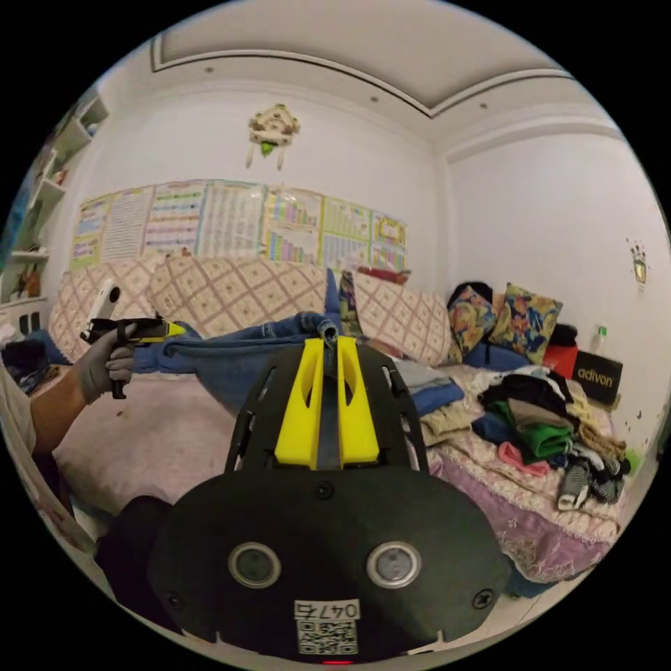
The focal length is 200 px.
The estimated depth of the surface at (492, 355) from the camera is 132.6 cm.
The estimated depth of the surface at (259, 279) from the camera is 97.3 cm.
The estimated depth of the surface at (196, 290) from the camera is 83.8 cm.
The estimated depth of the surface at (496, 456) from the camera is 46.1 cm.
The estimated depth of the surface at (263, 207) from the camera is 120.9 cm.
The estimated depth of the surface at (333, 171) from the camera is 134.0 cm.
